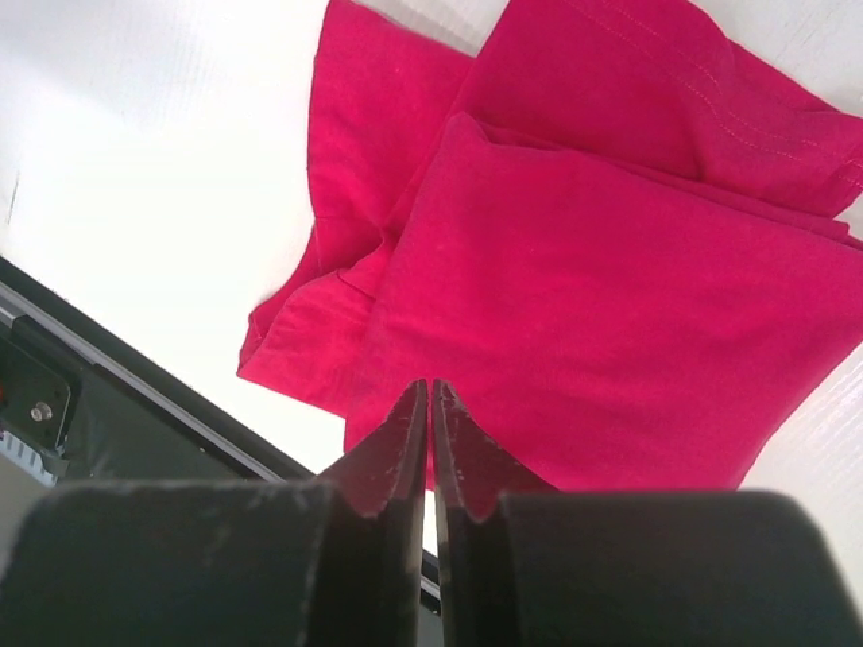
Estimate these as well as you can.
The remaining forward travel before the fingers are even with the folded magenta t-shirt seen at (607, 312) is 72 mm.
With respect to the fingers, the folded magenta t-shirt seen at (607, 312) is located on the right.
